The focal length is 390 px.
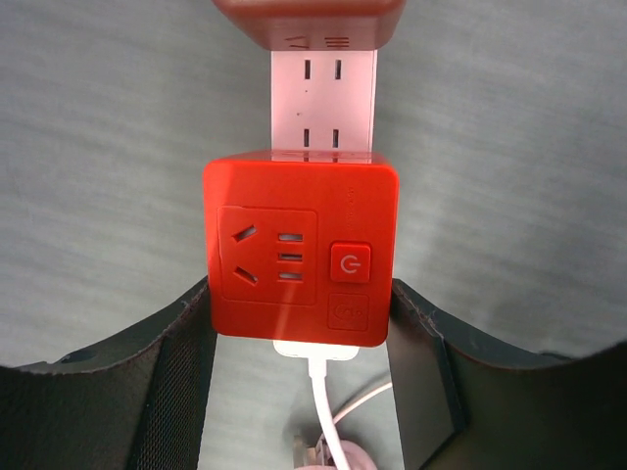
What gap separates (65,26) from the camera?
18.1cm

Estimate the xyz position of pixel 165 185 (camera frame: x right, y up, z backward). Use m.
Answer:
(-0.078, 0.027, -0.201)

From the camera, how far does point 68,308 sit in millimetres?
220

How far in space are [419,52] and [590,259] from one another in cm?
14.7

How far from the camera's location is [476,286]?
0.21 m

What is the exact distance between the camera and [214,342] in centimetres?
13.1

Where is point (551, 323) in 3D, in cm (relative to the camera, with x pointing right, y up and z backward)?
(13.7, -5.0, -22.1)

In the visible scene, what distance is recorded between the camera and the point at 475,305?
0.22 m

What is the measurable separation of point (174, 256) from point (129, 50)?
105 mm

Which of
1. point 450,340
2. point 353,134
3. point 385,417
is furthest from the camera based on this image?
point 385,417

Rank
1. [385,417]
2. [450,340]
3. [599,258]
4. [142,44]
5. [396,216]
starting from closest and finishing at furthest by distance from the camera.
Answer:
[450,340]
[396,216]
[142,44]
[599,258]
[385,417]

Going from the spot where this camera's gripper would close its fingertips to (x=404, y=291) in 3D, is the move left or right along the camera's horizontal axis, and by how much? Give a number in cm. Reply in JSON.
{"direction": "right", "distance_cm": 3.2}

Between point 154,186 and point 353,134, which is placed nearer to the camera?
point 353,134

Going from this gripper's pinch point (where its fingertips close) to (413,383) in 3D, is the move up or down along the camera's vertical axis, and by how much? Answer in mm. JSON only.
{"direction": "down", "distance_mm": 22}

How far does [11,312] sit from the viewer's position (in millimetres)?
220

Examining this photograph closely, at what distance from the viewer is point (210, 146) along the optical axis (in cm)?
19.6

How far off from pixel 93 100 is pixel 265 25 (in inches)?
5.02

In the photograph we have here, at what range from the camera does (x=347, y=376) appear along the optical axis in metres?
0.23

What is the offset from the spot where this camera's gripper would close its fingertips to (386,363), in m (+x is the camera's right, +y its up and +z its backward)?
(0.046, -0.057, -0.079)

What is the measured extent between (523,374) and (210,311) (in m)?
0.10

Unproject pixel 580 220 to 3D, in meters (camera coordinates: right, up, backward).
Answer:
(0.143, 0.009, -0.205)

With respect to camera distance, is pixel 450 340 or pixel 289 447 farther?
pixel 289 447

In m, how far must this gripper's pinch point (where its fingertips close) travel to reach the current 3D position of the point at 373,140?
0.09

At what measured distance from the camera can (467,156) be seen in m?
0.20

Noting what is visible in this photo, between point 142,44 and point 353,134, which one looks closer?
point 353,134

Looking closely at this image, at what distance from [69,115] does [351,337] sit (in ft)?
0.58
